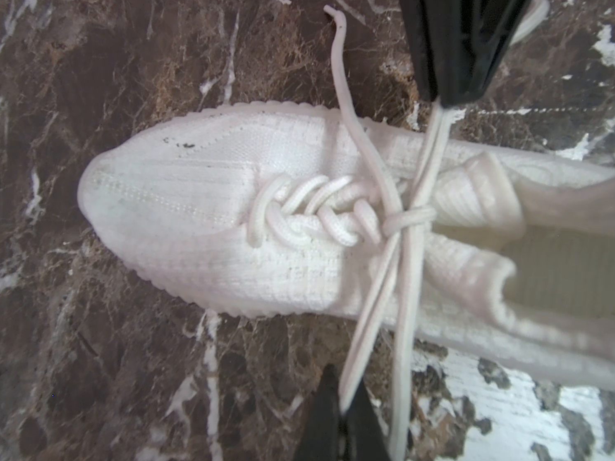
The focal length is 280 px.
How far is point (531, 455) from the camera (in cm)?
11.4
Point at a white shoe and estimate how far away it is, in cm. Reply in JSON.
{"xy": [232, 204], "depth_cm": 11.8}
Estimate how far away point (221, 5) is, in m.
0.169
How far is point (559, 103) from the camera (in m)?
0.135
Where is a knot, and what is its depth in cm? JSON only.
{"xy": [417, 216], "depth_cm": 7.5}
